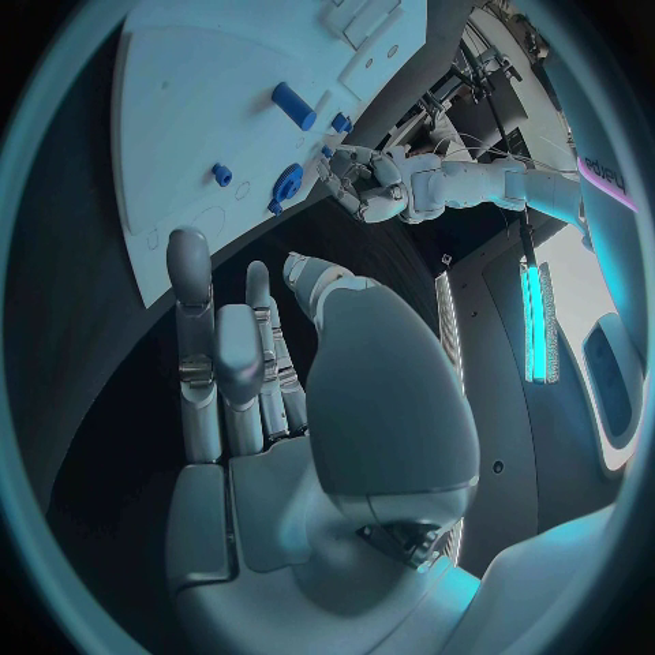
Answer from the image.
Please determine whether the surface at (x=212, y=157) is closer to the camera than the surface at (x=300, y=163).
Yep

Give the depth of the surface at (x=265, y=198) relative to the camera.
Around 10.0 inches

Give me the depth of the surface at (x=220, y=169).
Around 4.5 inches

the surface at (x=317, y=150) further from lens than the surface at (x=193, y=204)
Yep

